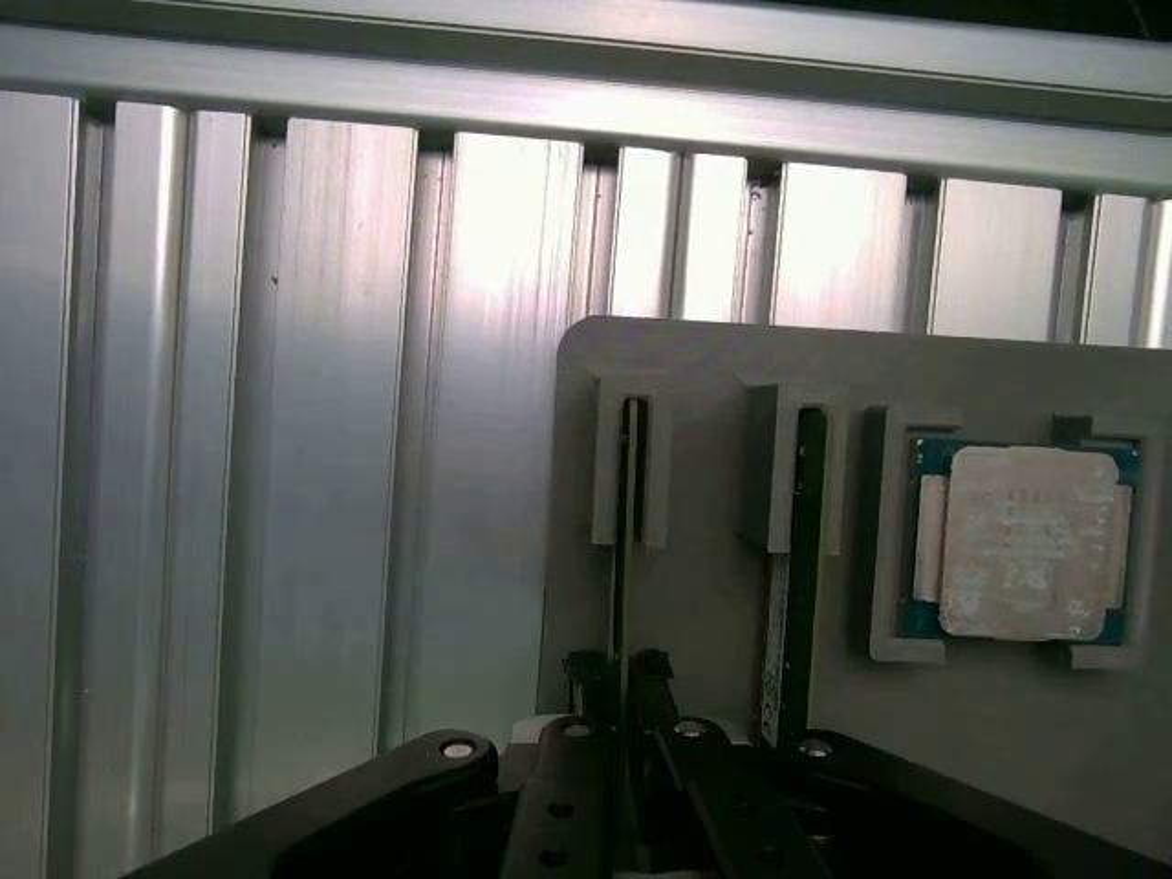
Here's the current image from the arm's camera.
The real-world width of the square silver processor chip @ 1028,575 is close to 4 cm.
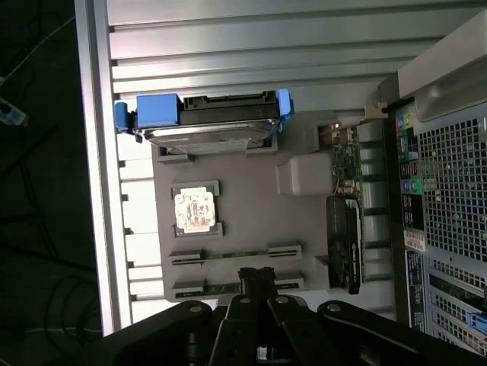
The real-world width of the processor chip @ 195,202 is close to 4 cm.
